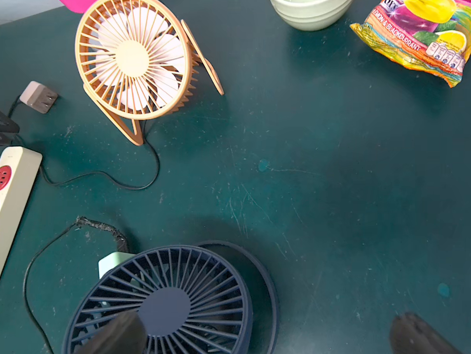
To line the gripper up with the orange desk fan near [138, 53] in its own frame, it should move 5.9in to the left and 2.9in up.
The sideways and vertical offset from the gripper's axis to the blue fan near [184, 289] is 2.5in to the left and 3.2in down.
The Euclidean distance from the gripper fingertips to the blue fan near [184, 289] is 5.3in.
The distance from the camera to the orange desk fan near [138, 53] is 12.2in.
